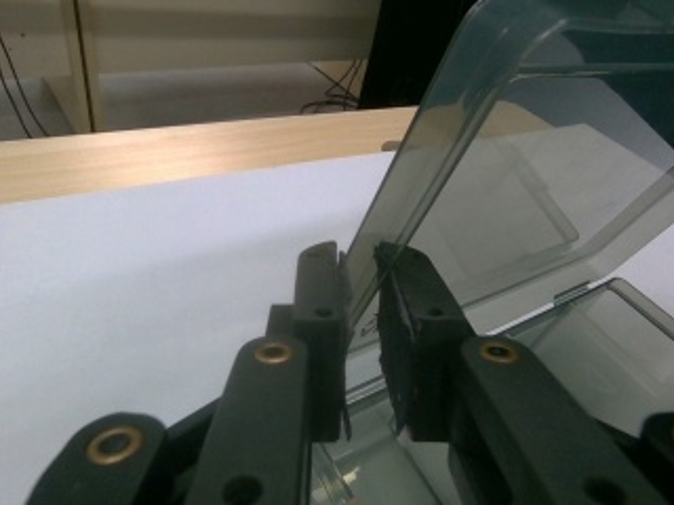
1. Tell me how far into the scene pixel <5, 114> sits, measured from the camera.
118.0 cm
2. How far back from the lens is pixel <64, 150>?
31.9 cm
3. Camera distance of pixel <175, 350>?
20.1 cm
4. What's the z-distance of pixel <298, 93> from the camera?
185.9 cm
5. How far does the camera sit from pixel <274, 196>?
29.8 cm
